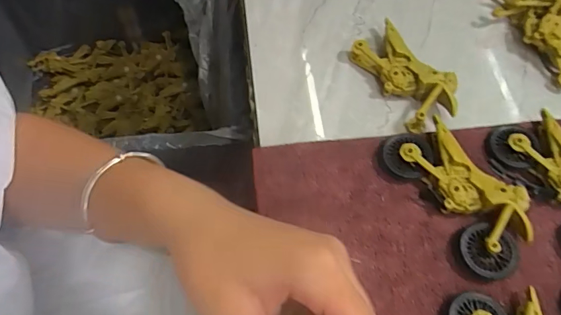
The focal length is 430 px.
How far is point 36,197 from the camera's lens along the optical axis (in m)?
0.284

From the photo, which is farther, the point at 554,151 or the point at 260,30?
the point at 260,30

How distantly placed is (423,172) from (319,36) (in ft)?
0.527

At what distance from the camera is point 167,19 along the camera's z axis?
824 millimetres

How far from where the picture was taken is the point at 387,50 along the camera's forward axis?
35.8cm

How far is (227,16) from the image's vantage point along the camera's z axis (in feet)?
1.751

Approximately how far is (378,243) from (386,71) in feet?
0.469

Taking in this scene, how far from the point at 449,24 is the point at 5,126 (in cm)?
36.7

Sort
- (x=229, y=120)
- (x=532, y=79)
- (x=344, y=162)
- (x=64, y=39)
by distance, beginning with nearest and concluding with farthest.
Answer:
(x=344, y=162) < (x=532, y=79) < (x=229, y=120) < (x=64, y=39)

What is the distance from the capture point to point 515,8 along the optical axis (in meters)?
0.377

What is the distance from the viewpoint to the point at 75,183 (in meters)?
0.288

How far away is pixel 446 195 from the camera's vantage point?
0.296m

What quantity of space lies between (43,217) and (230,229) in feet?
0.546

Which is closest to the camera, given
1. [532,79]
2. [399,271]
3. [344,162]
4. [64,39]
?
[399,271]

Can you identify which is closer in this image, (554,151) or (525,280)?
(525,280)

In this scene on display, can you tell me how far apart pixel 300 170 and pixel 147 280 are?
0.207 m

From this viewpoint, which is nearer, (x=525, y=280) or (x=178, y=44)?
(x=525, y=280)

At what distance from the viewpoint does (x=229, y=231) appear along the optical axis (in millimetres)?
198

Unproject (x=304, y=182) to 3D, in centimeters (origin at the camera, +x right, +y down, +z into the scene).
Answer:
(1.8, 1.9, 31.3)

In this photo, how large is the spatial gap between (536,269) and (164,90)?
0.704 metres

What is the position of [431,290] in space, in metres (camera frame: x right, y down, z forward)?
(0.098, 0.087, 0.279)

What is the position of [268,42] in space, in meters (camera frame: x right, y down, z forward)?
(-0.011, -0.103, 0.385)

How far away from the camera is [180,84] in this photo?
2.731 feet
